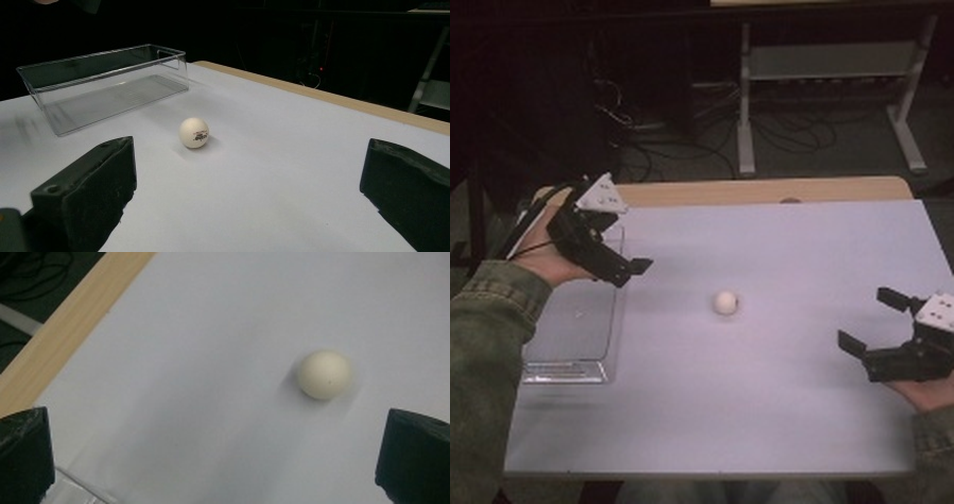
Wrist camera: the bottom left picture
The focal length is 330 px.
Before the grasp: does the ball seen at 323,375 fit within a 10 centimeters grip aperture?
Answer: yes
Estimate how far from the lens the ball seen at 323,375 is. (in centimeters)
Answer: 24.6 centimeters
